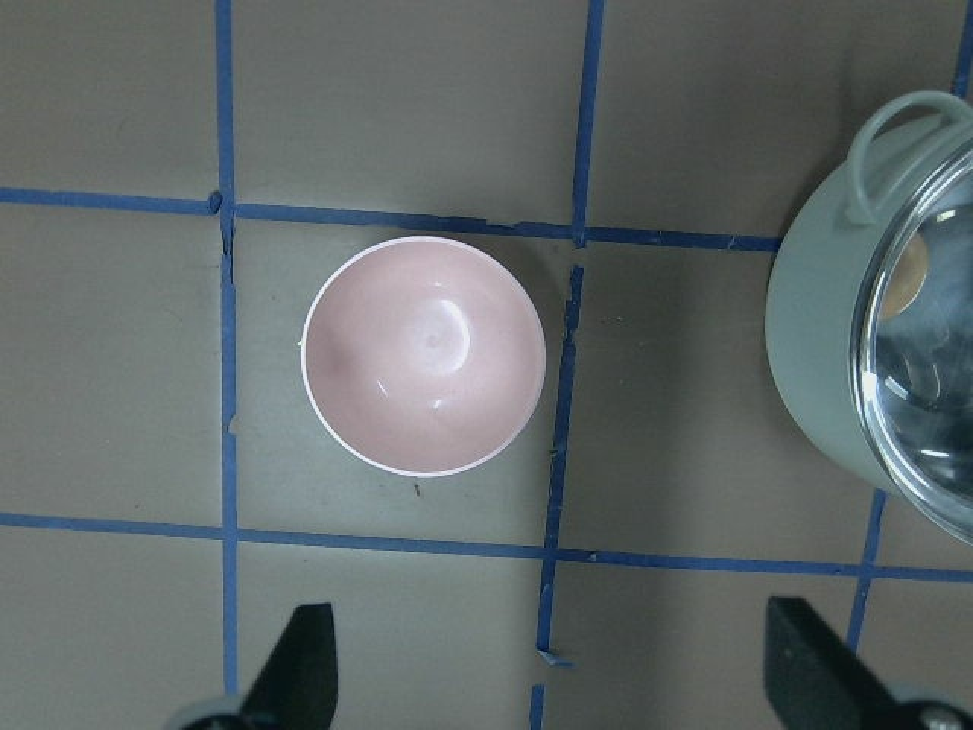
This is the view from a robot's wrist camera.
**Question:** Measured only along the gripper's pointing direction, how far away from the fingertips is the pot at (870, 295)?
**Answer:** 20.6 cm

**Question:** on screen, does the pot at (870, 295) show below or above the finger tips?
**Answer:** above

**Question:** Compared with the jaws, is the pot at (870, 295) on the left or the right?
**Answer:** right

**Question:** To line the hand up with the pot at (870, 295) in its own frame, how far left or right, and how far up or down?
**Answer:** right 17.8 cm, then up 7.1 cm

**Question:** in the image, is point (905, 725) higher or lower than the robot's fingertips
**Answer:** lower

